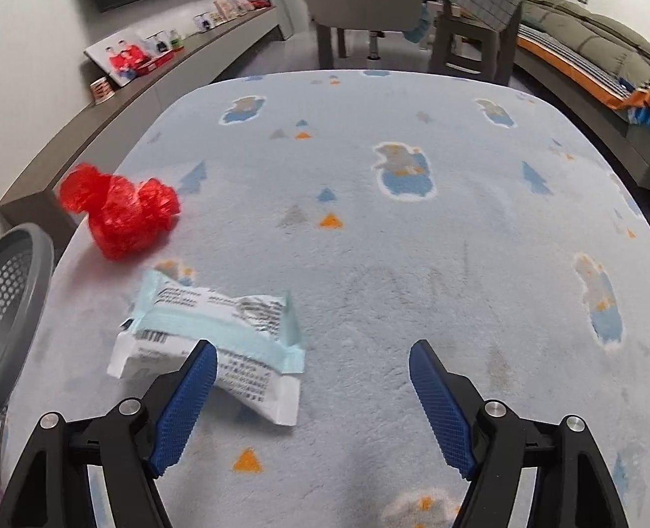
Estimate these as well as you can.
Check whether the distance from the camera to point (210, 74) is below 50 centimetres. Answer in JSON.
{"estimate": false}
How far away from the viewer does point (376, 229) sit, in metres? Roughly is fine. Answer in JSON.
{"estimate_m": 0.22}
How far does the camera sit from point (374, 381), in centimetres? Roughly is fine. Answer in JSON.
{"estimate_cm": 16}
